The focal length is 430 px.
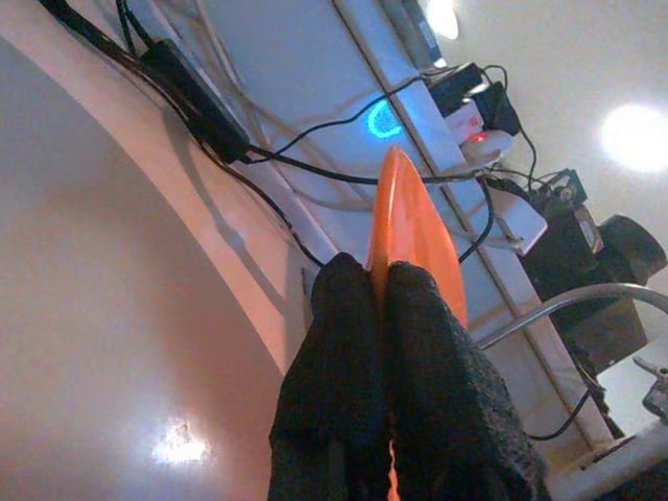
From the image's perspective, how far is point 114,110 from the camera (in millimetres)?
277

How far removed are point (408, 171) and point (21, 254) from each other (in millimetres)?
136

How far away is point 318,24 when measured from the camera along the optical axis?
436 millimetres

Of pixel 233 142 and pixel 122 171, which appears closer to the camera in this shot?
pixel 122 171

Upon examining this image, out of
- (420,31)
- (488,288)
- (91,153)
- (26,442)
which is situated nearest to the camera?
(26,442)

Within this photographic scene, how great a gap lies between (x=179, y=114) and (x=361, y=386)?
1.180 ft

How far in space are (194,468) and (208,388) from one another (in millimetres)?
39

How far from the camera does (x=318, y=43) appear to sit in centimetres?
44.3

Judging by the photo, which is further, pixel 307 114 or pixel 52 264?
pixel 307 114

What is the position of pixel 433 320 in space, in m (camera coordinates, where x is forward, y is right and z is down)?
(0.070, 0.017, 0.011)

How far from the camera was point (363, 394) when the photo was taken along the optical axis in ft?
0.20

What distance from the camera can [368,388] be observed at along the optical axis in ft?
0.20

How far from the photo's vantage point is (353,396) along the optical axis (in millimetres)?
61

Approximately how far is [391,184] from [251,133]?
1.284ft

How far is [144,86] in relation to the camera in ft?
1.17

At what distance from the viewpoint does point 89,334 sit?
0.15m

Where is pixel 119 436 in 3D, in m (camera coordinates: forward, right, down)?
(0.136, -0.069, 0.058)

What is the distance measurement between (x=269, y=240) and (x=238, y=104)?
0.16 metres

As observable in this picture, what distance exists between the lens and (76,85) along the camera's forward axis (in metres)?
0.25

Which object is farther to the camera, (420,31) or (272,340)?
(420,31)

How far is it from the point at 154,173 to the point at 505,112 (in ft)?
1.49

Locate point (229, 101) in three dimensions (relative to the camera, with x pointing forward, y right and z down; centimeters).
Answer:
(45.5, -11.4, -16.9)

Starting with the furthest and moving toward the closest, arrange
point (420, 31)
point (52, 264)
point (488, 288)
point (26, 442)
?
point (488, 288)
point (420, 31)
point (52, 264)
point (26, 442)
